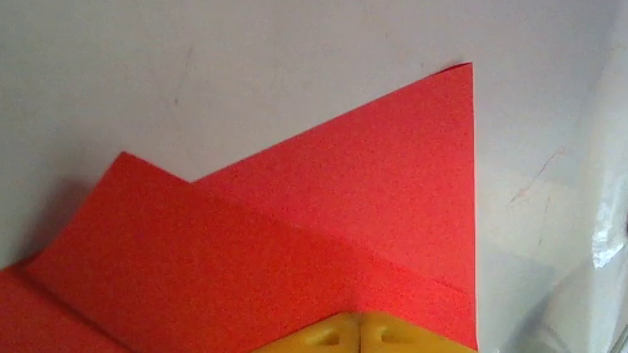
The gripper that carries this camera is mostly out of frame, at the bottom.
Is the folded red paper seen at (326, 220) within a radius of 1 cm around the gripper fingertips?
nope
